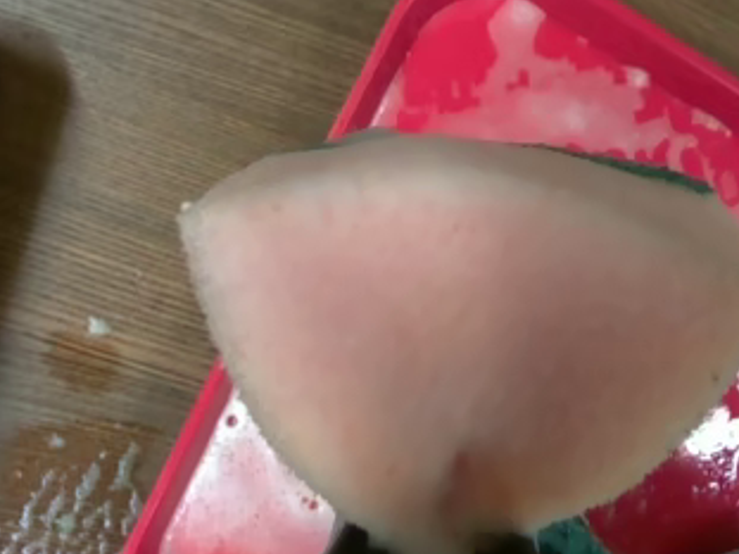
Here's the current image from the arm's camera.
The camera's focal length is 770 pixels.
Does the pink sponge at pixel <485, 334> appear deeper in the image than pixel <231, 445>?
Nope
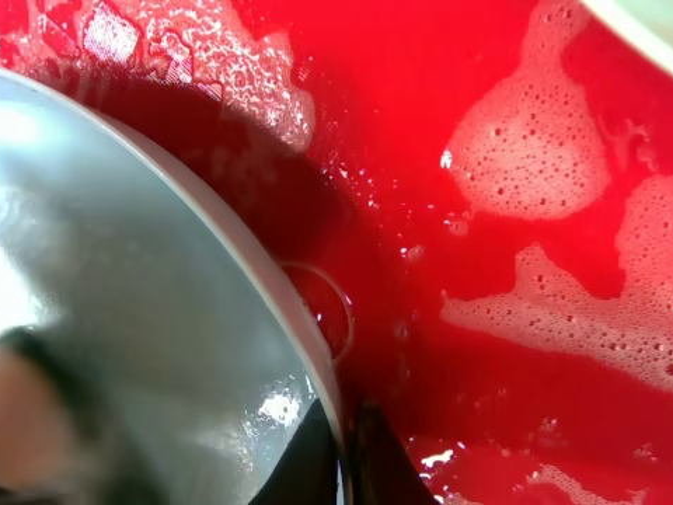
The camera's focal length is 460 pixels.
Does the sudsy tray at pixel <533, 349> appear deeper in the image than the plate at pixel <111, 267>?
Nope
